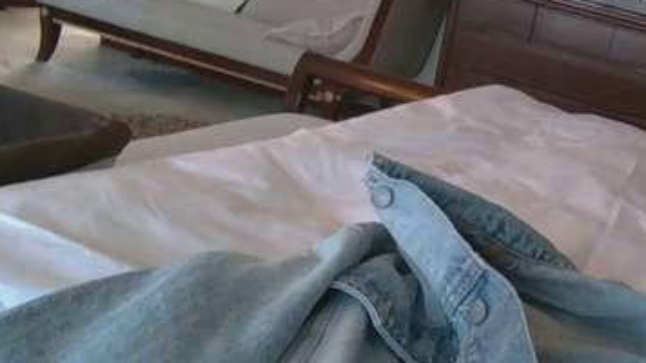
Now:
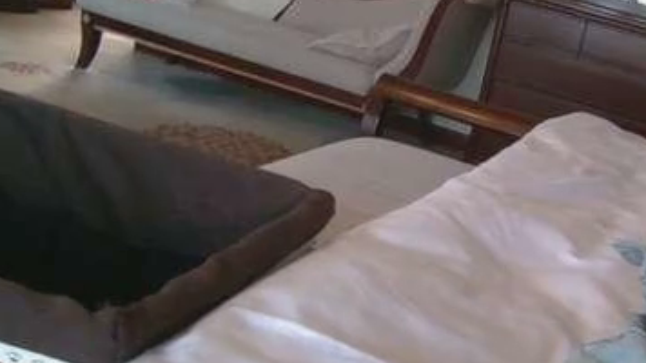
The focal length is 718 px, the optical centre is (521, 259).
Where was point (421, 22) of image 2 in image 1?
[372, 9]
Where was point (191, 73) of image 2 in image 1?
[156, 66]
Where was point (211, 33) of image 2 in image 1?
[167, 24]
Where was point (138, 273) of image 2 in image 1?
out of view
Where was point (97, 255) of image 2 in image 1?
out of view
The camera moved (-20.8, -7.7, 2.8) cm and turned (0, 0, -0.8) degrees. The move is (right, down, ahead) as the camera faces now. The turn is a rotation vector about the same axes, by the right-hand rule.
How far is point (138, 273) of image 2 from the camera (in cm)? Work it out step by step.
Match in image 1: out of view, so can't triangulate
Depth: about 69.6 cm
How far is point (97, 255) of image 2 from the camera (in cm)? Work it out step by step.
Match in image 1: out of view, so can't triangulate
Depth: about 69.9 cm
